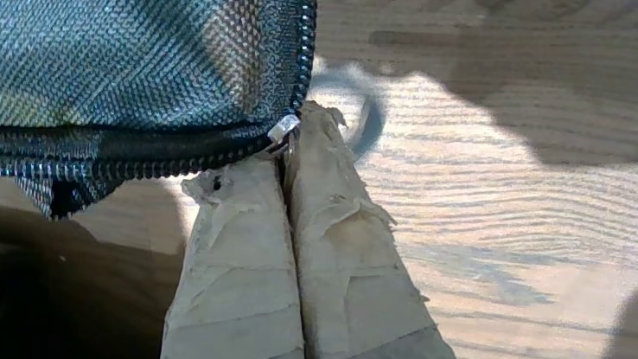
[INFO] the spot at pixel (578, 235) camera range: 13.0 in.
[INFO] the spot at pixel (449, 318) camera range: 14.9 in.
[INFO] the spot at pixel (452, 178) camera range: 12.3 in.
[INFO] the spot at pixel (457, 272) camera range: 13.9 in.
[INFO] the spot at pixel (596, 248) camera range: 13.1 in.
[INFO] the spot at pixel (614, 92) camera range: 11.0 in.
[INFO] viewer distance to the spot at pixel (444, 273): 14.0 in.
